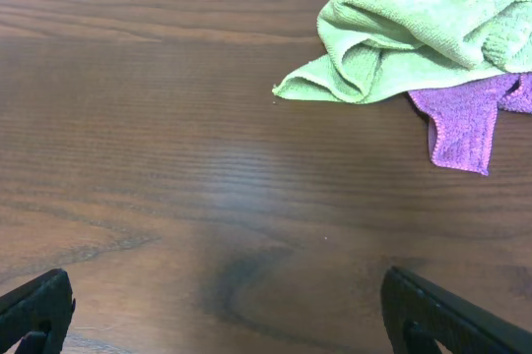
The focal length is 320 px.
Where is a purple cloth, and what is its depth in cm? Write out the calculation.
Pixel: (461, 122)
Edges: (473, 81), (488, 164)
Size in the image = √((488 − 473)² + (164 − 81)²) = 84 px
Actual size ≈ 5.9 cm
Depth = focal length × actual size / size in the image = 320 × 5.9 / 84 = 22.5 cm
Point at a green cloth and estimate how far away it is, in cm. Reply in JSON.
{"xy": [402, 43], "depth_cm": 22.6}
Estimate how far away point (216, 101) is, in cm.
24.7
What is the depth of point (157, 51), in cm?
27.6
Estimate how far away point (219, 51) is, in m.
0.275
